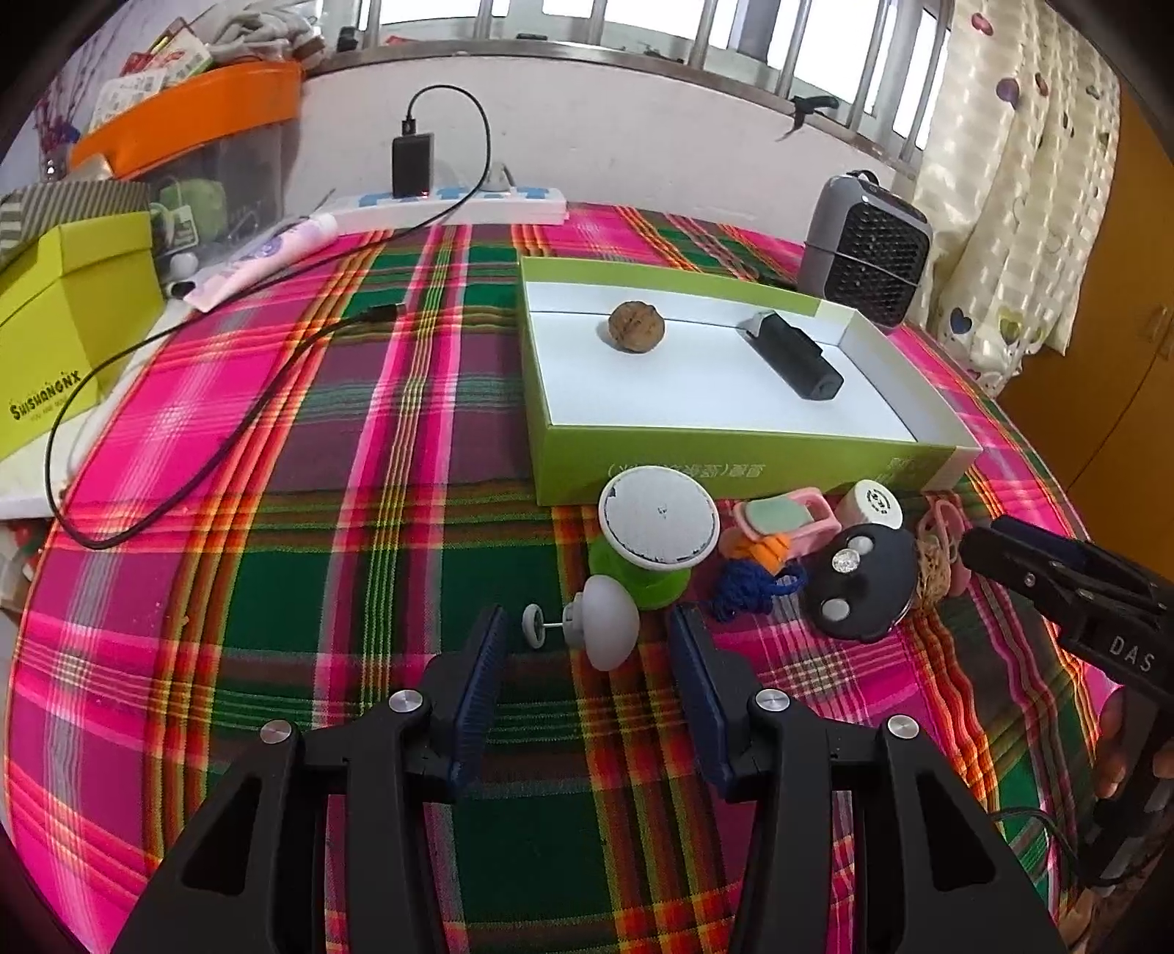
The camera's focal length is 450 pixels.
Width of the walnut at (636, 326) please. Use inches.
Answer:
1.2 inches.
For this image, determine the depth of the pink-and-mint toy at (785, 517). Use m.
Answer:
0.138 metres.
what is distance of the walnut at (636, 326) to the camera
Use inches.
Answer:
8.3 inches.
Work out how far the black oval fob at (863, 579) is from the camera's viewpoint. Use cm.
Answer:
12.8 centimetres.
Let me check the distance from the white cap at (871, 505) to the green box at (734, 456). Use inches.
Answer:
2.6 inches.
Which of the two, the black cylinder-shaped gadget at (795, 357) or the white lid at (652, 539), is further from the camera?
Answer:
The black cylinder-shaped gadget.
